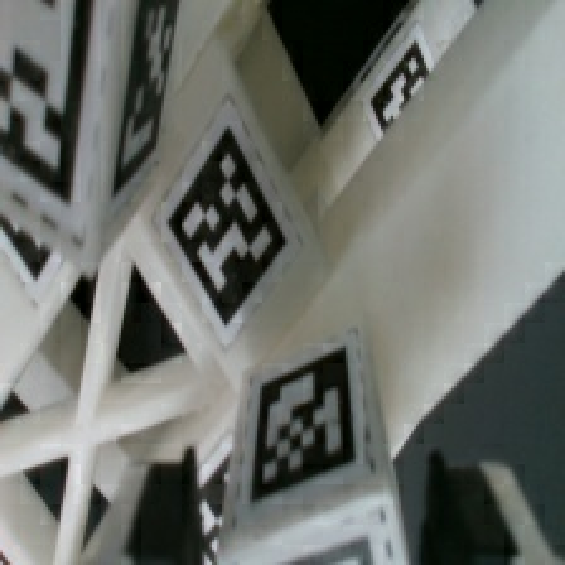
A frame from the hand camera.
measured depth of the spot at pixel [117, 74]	6.5 centimeters
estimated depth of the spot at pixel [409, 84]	17.7 centimeters
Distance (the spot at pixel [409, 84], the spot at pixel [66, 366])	17.4 centimeters
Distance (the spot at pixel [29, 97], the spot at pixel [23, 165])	0.7 centimeters
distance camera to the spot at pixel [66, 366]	18.9 centimeters
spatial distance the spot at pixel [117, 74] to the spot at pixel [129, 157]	1.3 centimeters
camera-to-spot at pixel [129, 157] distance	7.7 centimeters
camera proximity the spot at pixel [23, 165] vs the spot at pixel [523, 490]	The spot at pixel [23, 165]
